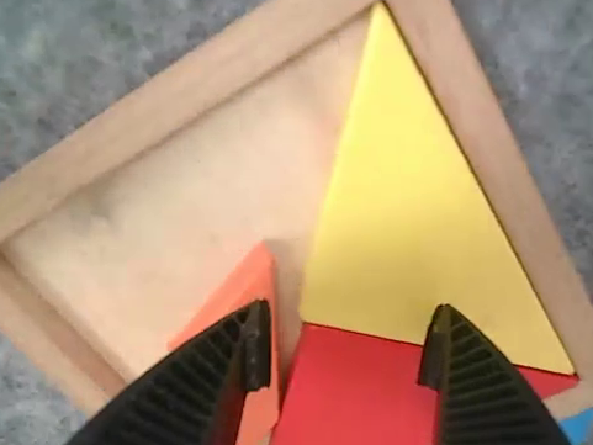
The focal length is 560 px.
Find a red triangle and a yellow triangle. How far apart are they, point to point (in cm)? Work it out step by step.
Red triangle: at (358, 412), depth ≈ 14.9 cm
Yellow triangle: at (409, 239), depth ≈ 13.0 cm
Offset across the image ≈ 4.7 cm
Depth offset = 14.9 - 13.0 = 1.9 cm
Distance = √(offset across the image² + depth offset²) = √(4.7² + 1.9²) = 5.1 cm
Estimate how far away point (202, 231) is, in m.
0.133
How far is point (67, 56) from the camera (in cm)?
11.8
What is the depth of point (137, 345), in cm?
14.5
